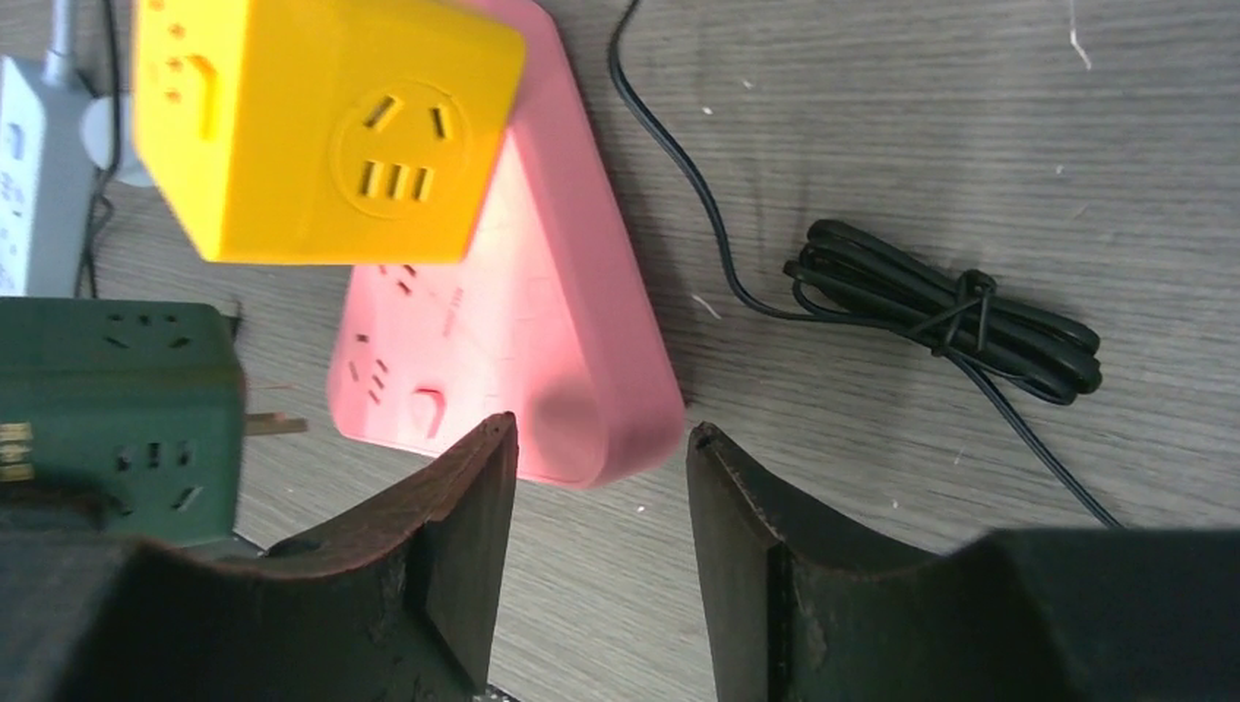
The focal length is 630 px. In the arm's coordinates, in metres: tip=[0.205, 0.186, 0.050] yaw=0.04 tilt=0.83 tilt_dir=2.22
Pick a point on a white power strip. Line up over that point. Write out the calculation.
White power strip: pixel (44, 161)
Going straight down, the gripper lands at: (599, 435)
Offset right in the picture ≈ -0.338 m
Offset up in the picture ≈ 0.080 m
Picture right, in the arm's axes = (cos(yaw), sin(yaw)) = (cos(0.04), sin(0.04)) = (0.999, 0.040)
Picture up, in the arm's axes = (-sin(yaw), cos(yaw)) = (-0.040, 0.999)
Move = offset right × picture right + offset up × picture up = -0.338 × (0.999, 0.040) + 0.080 × (-0.040, 0.999) = (-0.341, 0.066) m
New position = tip + move = (0.205, 0.186) + (-0.341, 0.066) = (-0.136, 0.252) m
Distance to move = √((-0.341)² + 0.066²) = 0.347 m
Lined up already (within 0.02 m)? 0.347 ≥ 0.02, so no
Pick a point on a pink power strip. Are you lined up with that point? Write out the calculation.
Pink power strip: pixel (513, 329)
Going straight down, the gripper lands at: (599, 435)
Offset right in the picture ≈ -0.023 m
Offset up in the picture ≈ 0.024 m
Picture right, in the arm's axes = (cos(yaw), sin(yaw)) = (cos(0.04), sin(0.04)) = (0.999, 0.040)
Picture up, in the arm's axes = (-sin(yaw), cos(yaw)) = (-0.040, 0.999)
Move = offset right × picture right + offset up × picture up = -0.023 × (0.999, 0.040) + 0.024 × (-0.040, 0.999) = (-0.024, 0.023) m
New position = tip + move = (0.205, 0.186) + (-0.024, 0.023) = (0.181, 0.209) m
Distance to move = √((-0.024)² + 0.023²) = 0.033 m
Lined up (within 0.02 m)? 0.033 ≥ 0.02, so no
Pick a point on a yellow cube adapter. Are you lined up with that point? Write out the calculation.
Yellow cube adapter: pixel (320, 106)
Going straight down, the gripper lands at: (599, 435)
Offset right in the picture ≈ -0.033 m
Offset up in the picture ≈ 0.071 m
Picture right, in the arm's axes = (cos(yaw), sin(yaw)) = (cos(0.04), sin(0.04)) = (0.999, 0.040)
Picture up, in the arm's axes = (-sin(yaw), cos(yaw)) = (-0.040, 0.999)
Move = offset right × picture right + offset up × picture up = -0.033 × (0.999, 0.040) + 0.071 × (-0.040, 0.999) = (-0.036, 0.070) m
New position = tip + move = (0.205, 0.186) + (-0.036, 0.070) = (0.169, 0.256) m
Distance to move = √((-0.036)² + 0.070²) = 0.079 m
Lined up (within 0.02 m)? 0.079 ≥ 0.02, so no
